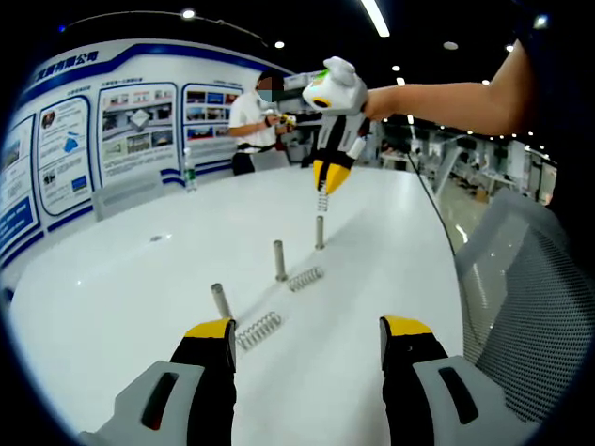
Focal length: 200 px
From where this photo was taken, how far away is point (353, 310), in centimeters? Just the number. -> 20.6
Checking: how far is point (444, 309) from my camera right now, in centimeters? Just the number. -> 18.0
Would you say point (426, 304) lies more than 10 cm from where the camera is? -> Yep.
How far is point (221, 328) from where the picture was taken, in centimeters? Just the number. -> 8.9
